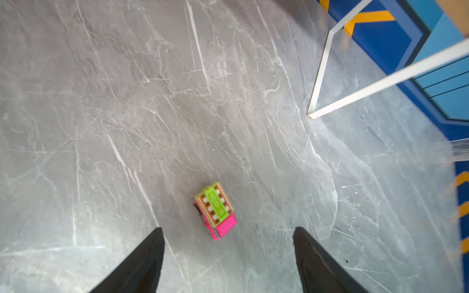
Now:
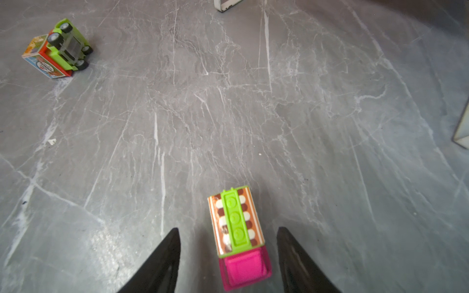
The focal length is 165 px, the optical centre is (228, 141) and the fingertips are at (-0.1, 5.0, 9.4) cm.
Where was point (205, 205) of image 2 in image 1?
[185, 198]
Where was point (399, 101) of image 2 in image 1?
[285, 92]
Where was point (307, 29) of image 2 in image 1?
[227, 25]
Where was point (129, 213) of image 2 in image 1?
[125, 230]
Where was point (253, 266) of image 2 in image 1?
[230, 223]
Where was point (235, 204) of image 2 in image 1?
[215, 196]
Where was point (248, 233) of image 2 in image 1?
[225, 208]
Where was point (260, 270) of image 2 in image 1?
[234, 223]
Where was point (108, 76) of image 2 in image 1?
[7, 96]
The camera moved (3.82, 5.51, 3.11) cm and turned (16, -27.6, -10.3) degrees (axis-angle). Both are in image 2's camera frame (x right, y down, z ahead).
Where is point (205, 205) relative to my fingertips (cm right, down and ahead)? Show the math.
In image 1: (185, 198)
Lens distortion: small
Corrected for the turn = (185, 198) rotated by (-16, 27.6, 10.3) degrees = (250, 252)
Disparity in y = 252 - 205 = 47 px
Pixels from centre = 252 - 141 = 111 px
Depth = (focal length * move down - pixels from centre * move ahead) / disparity = (165 * 5.51 - 111 * 3.11) / 47 = (909.15 - 345.21) / 47 = 563.94 / 47 = 12.0 cm
Right of the camera ~ -1.7 cm
Down from the camera ~ 4.3 cm
From the fingertips = (right, down, depth) - fingertips = (-1.7, 4.3, 12.0) - (-0.1, 5.0, 9.4) = (-1.6, -0.7, 2.6) cm
Would closing now pinch that exact spot? no
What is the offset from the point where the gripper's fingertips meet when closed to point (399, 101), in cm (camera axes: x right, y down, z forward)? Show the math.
In image 1: (285, 92)
Lens distortion: small
Corrected for the turn = (285, 92) rotated by (-16, 27.6, 10.3) degrees = (404, 154)
Disparity in y = 154 - 101 = 53 px
Pixels from centre = 154 - 141 = 13 px
Depth = (focal length * move down - pixels from centre * move ahead) / disparity = (165 * 5.51 - 13 * 3.11) / 53 = (909.15 - 40.43) / 53 = 868.72 / 53 = 16.4 cm
Right of the camera ~ 17.0 cm
Down from the camera ~ -3.7 cm
From the fingertips = (right, down, depth) - fingertips = (17.0, -3.7, 16.4) - (-0.1, 5.0, 9.4) = (17.1, -8.7, 7.0) cm
Would closing now pinch that exact spot? no
